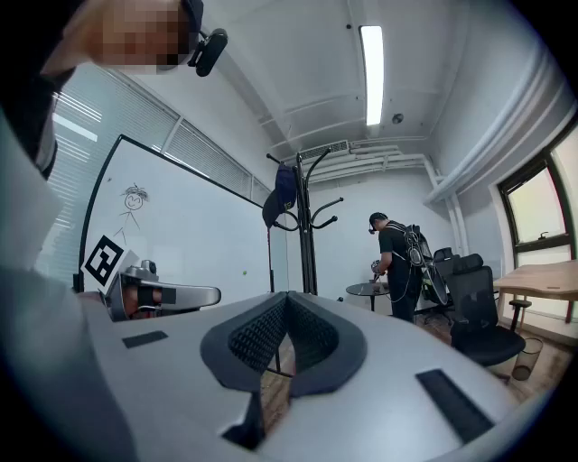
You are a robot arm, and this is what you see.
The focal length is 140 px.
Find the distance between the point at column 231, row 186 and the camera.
about 4.6 feet

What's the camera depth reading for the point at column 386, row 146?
about 6.2 feet

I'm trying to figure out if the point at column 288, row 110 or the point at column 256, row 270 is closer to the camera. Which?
the point at column 256, row 270

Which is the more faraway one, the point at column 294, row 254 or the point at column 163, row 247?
the point at column 294, row 254

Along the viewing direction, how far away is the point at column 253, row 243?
about 3.4 feet

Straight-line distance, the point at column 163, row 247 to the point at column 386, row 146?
about 10.2 feet

